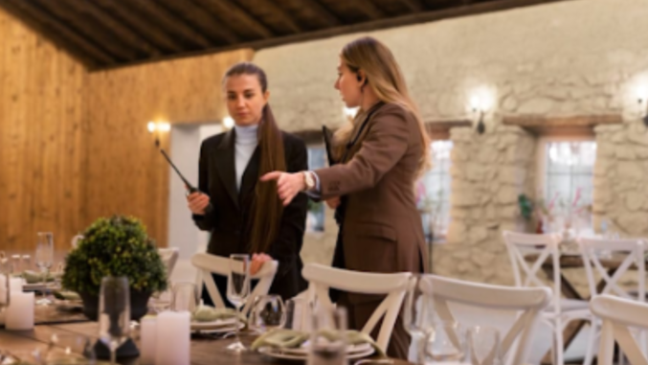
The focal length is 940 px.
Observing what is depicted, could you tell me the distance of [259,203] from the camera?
3.23 m

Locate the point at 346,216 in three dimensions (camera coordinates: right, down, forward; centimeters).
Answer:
(7, 10, 281)

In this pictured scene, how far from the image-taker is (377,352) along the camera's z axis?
2059 millimetres

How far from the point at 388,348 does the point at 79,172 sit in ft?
37.5

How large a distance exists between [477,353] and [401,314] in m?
1.00

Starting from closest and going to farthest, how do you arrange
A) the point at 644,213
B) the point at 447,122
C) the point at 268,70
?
the point at 644,213 < the point at 447,122 < the point at 268,70

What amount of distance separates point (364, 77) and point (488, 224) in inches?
229

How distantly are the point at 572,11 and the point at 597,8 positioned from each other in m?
0.23

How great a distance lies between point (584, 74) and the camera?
7665 mm

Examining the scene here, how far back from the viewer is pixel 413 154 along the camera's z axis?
2722 mm

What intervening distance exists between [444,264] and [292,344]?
6.74 meters

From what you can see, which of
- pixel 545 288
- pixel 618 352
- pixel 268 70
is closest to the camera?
pixel 545 288

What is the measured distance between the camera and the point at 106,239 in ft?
6.60

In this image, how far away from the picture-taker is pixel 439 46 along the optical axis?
8.74 m

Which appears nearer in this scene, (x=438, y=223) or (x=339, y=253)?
(x=339, y=253)

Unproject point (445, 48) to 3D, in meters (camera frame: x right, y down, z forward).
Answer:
(1.14, -1.25, 8.69)

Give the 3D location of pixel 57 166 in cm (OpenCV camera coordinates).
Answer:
(-372, -23, 1328)

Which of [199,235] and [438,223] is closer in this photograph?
[438,223]

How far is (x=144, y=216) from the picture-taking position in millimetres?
12141

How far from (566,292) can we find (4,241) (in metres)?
8.25

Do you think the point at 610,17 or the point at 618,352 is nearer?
the point at 618,352

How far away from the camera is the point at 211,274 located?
131 inches

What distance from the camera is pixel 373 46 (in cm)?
269
